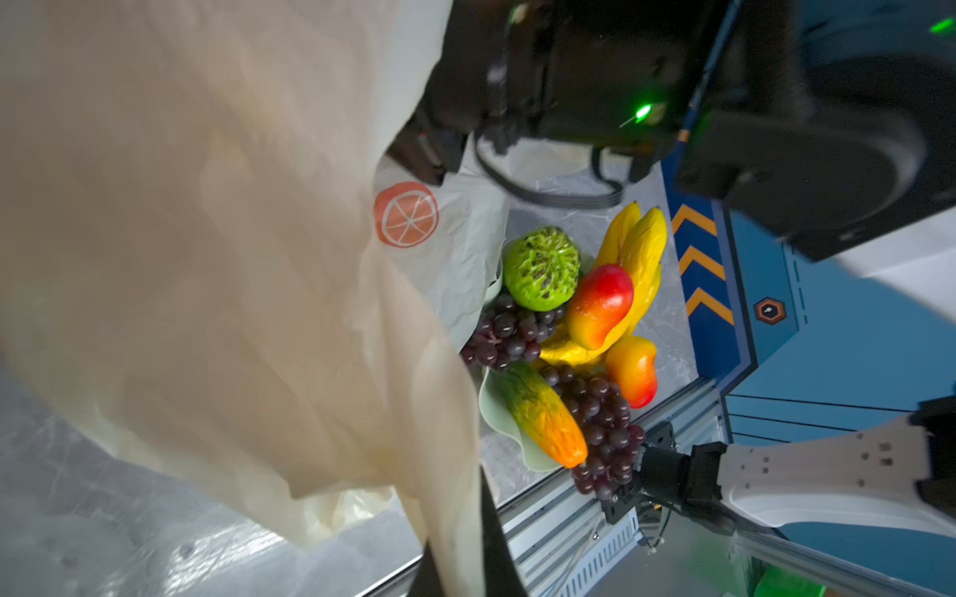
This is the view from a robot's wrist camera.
### If a horizontal line sweeps down the photo from its top edge, which would it touch first, the orange-green fruit at (629, 361) or the bumpy green fruit at (542, 259)?
The bumpy green fruit

### When a scanner sweeps this picture from top to bottom, does it reach the bumpy green fruit at (542, 259) earlier than the orange-green fruit at (629, 361)?
Yes

### If the gripper is at the image centre, which way, right or left, must it move in the image to get away from the orange-green fruit at (629, 361)?
Left

